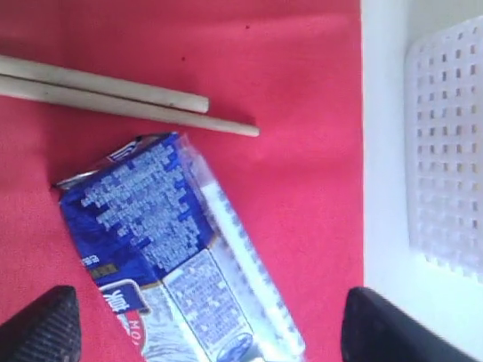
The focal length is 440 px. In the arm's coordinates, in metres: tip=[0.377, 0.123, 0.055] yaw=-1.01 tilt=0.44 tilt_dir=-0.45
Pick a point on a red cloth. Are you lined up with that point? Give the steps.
Red cloth: at (277, 64)
Spot straight below the gripper: (187, 291)
Offset right in the picture ~ 0.060 m
Offset up in the picture ~ 0.083 m
Picture right, in the arm's axes = (cos(yaw), sin(yaw)) = (cos(-1.01), sin(-1.01)) = (0.532, -0.847)
Picture up, in the arm's axes = (-sin(yaw), cos(yaw)) = (0.847, 0.532)
Move = offset right * picture right + offset up * picture up = 0.060 * (0.532, -0.847) + 0.083 * (0.847, 0.532) = (0.102, -0.007) m
Goal = tip + move = (0.377, 0.123) + (0.102, -0.007) = (0.479, 0.116) m
Distance to move = sqrt(0.102**2 + (-0.007)**2) = 0.102 m
Lined up (within 0.02 m)? 0.102 >= 0.02, so no
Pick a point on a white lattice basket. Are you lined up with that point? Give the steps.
White lattice basket: at (452, 64)
Spot straight below the gripper: (187, 291)
Offset right in the picture ~ 0.144 m
Offset up in the picture ~ 0.087 m
Picture right, in the arm's axes = (cos(yaw), sin(yaw)) = (cos(-1.01), sin(-1.01)) = (0.532, -0.847)
Picture up, in the arm's axes = (-sin(yaw), cos(yaw)) = (0.847, 0.532)
Move = offset right * picture right + offset up * picture up = 0.144 * (0.532, -0.847) + 0.087 * (0.847, 0.532) = (0.150, -0.076) m
Goal = tip + move = (0.377, 0.123) + (0.150, -0.076) = (0.527, 0.047) m
Distance to move = sqrt(0.150**2 + (-0.076)**2) = 0.168 m
Lined up (within 0.02 m)? 0.168 >= 0.02, so no
